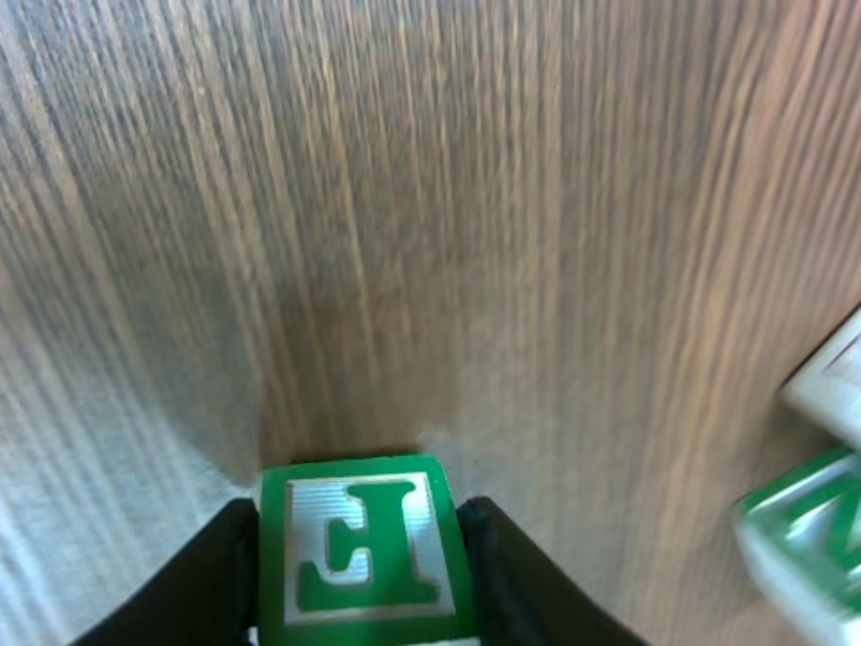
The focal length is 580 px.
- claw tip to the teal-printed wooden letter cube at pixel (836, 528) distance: 10 cm.
